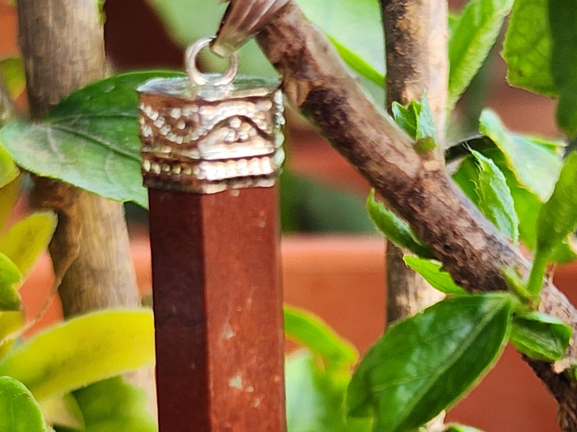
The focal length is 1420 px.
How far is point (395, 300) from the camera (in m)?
0.150
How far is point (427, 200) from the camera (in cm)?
11.2
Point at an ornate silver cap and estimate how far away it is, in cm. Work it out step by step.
Pixel: (210, 134)
Opposite edges: (142, 136), (281, 134)
Size in pixels = sqrt((281 - 142)^2 + (136 - 134)^2) = 139 px
Physical size: about 1.0 cm
Depth = focal length * physical size / size in pixels = 1420 * 1.0 / 139 = 10.2 cm
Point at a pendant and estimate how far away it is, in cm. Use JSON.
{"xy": [220, 292], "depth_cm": 10.8}
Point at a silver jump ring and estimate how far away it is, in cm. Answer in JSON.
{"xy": [209, 75], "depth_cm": 11.3}
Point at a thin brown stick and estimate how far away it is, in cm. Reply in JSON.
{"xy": [398, 165], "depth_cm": 11.1}
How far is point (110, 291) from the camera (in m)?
0.163
